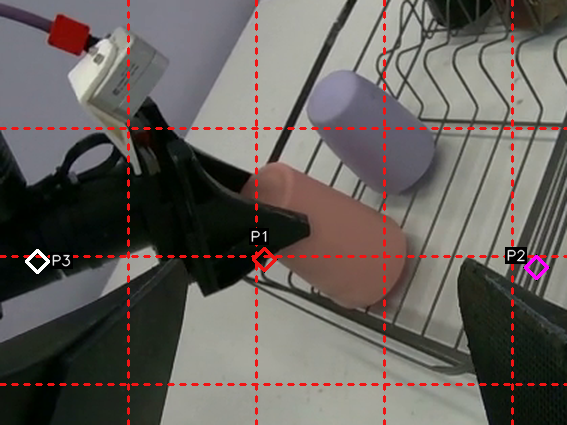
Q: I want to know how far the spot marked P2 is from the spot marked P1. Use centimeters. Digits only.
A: 20.0
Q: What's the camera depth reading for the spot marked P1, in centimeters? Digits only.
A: 36.0
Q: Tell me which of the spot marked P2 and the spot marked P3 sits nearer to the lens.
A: spot marked P3
